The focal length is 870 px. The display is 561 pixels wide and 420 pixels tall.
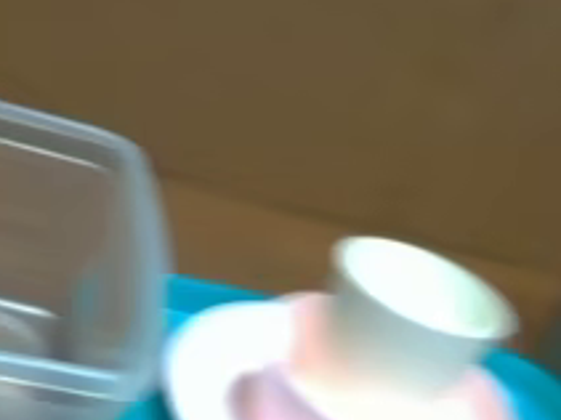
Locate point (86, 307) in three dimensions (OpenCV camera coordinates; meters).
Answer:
(-0.086, 0.043, 0.373)

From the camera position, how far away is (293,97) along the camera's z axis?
0.621m

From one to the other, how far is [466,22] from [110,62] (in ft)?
0.802

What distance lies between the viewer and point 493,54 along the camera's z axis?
637 mm

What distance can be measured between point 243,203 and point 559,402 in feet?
0.812

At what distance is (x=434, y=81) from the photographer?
0.637 meters

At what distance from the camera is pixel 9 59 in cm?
56.5

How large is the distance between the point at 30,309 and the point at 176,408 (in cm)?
10.3

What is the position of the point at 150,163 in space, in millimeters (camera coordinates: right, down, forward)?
(-95, -33, 619)

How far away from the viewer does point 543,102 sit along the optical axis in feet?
2.180

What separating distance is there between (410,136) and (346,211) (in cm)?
7.3

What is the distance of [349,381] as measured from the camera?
36.3cm

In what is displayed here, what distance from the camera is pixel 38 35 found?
1.843 feet

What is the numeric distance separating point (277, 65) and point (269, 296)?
0.569 feet

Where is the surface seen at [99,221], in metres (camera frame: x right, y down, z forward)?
(-0.081, 0.005, 0.379)

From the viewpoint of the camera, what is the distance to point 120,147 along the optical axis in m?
0.374

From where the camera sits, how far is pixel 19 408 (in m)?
0.233

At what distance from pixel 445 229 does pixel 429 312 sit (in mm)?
355
